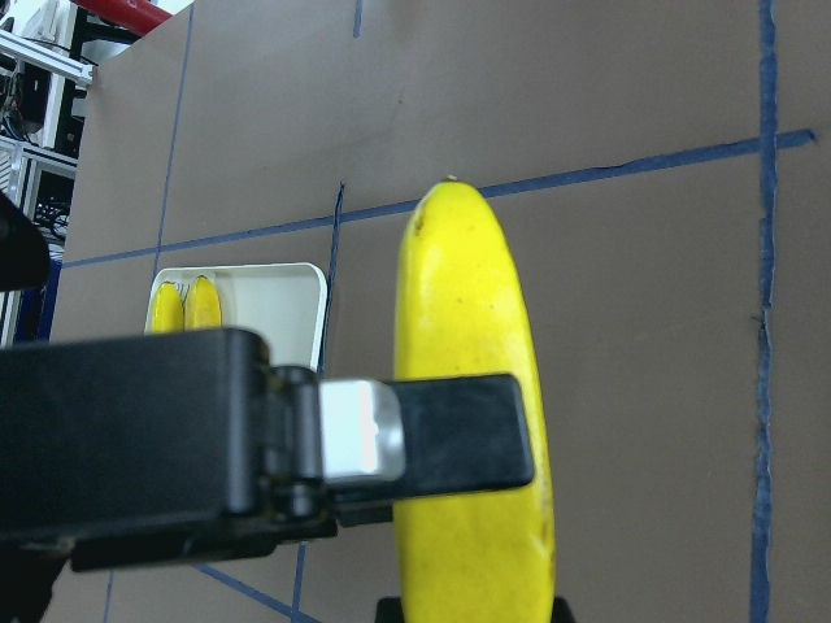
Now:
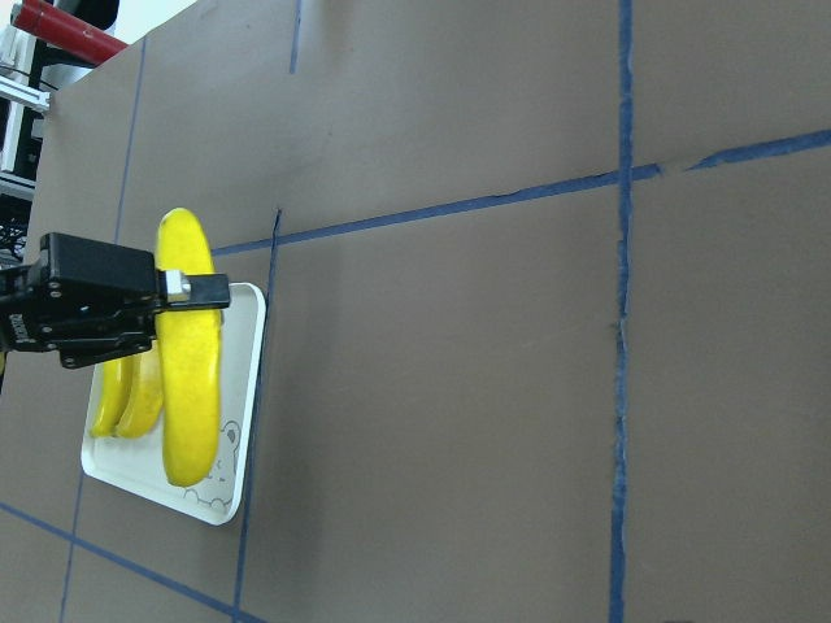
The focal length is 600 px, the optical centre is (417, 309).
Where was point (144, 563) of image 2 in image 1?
hidden
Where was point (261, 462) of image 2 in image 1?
hidden
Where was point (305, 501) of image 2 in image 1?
hidden
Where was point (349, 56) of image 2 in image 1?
[423, 16]
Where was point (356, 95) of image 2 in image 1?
[431, 58]
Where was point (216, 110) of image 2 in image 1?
[270, 80]
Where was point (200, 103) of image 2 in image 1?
[253, 72]
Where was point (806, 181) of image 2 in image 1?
out of view
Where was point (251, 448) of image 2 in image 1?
hidden
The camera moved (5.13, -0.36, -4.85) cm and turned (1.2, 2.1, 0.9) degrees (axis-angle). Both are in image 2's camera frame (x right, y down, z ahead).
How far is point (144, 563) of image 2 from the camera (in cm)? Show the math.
Match in image 1: hidden, so can't triangulate
Depth by eye ≈ 69.6 cm
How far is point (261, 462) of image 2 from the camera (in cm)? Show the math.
Match in image 1: hidden, so can't triangulate
Depth by eye ≈ 61.8 cm
